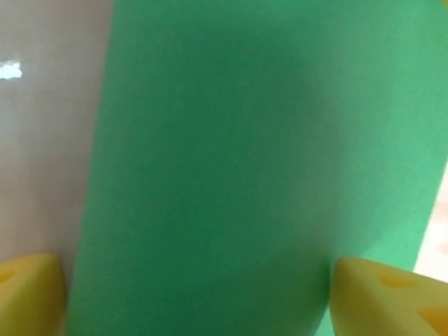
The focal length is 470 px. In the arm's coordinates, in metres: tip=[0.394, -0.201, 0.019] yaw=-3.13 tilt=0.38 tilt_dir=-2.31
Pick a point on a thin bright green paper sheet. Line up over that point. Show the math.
Thin bright green paper sheet: pixel (291, 65)
Where the gripper would land: (194, 272)
Gap right in the picture ≈ 0.019 m
Gap up in the picture ≈ 0.042 m
Picture right, in the arm's axes = (cos(yaw), sin(yaw)) = (cos(-3.13), sin(-3.13)) = (-1.000, -0.012)
Picture up, in the arm's axes = (-sin(yaw), cos(yaw)) = (0.012, -1.000)
Move = gap right * picture right + gap up * picture up = 0.019 * (-1.000, -0.012) + 0.042 * (0.012, -1.000) = (-0.018, -0.042) m
New position = tip + move = (0.394, -0.201) + (-0.018, -0.042) = (0.376, -0.243) m
Length of the move = sqrt((-0.018)^2 + (-0.042)^2) = 0.046 m
Lined up to begin with (within 0.02 m)? 0.046 >= 0.02, so no
